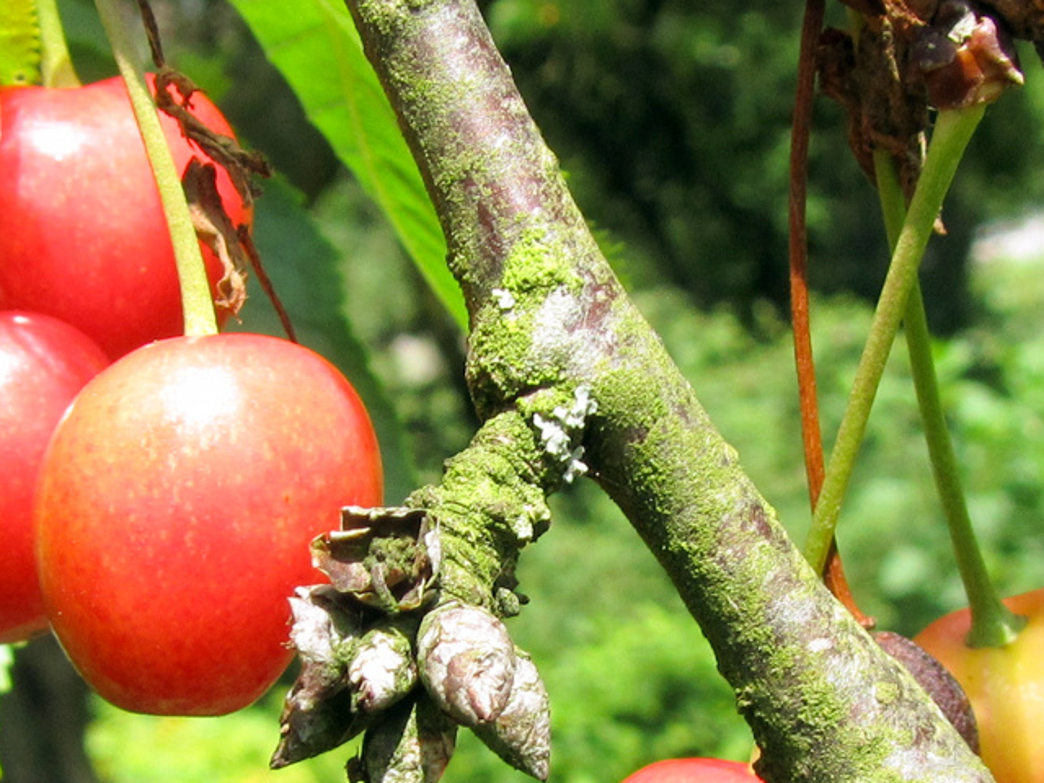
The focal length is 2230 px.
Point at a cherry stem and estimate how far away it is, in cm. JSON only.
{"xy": [889, 310], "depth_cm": 13.2}
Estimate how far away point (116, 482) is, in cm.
11.3
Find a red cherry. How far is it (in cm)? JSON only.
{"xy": [194, 516], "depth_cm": 11.2}
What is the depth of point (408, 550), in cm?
9.6
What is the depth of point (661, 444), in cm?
10.5
